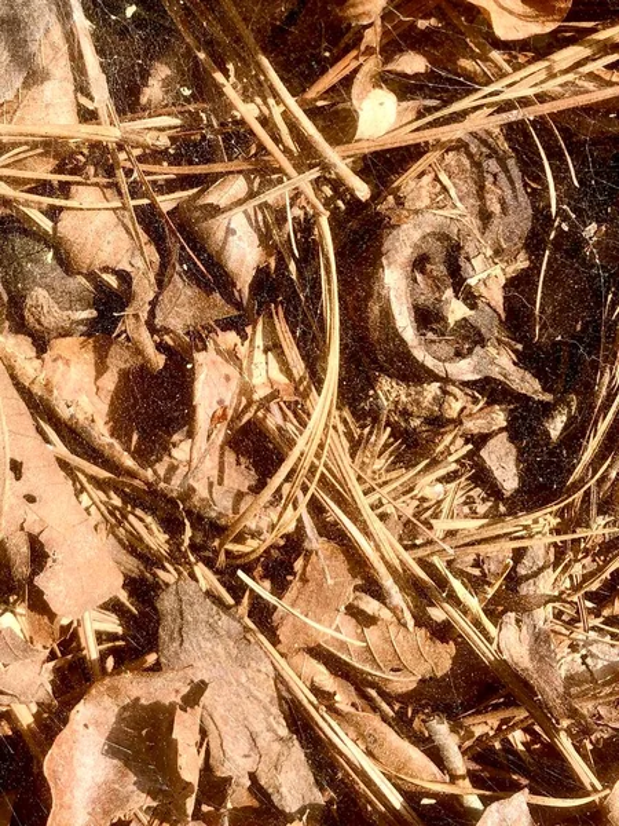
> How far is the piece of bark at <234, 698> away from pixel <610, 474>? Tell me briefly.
About 10.6 centimetres.
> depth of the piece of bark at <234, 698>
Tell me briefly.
Roughly 27.9 centimetres from the viewpoint.
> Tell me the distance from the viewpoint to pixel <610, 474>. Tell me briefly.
Maybe 30.1 centimetres.
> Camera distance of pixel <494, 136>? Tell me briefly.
About 29.1 centimetres from the camera.
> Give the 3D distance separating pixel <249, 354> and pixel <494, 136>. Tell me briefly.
That's roughly 7.8 centimetres.
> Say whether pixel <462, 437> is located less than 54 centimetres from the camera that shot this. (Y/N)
Y
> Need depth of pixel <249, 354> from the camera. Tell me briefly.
The camera is 29.0 centimetres from pixel <249, 354>.
